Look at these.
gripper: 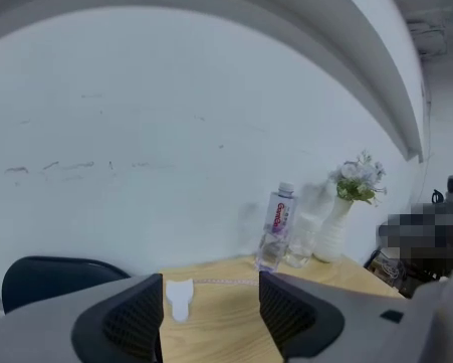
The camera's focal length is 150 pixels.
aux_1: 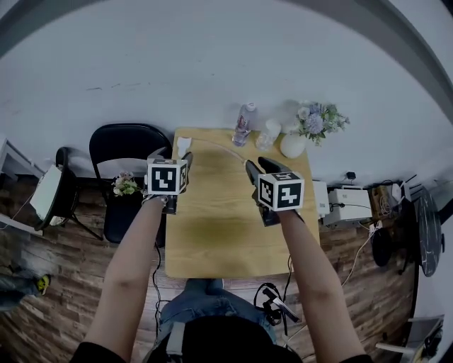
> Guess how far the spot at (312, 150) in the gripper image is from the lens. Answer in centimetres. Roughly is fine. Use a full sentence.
The distance between the lens and the spot at (312, 150) in the gripper image is 44 cm.
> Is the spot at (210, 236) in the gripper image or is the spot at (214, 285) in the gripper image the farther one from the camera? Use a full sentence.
Of the two, the spot at (210, 236) in the gripper image and the spot at (214, 285) in the gripper image, the farther is the spot at (210, 236) in the gripper image.
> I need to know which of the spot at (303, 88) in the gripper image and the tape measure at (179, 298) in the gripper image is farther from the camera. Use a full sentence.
Comparing the spot at (303, 88) in the gripper image with the tape measure at (179, 298) in the gripper image, the object at greater depth is the spot at (303, 88) in the gripper image.
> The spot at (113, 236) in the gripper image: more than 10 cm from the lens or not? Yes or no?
yes
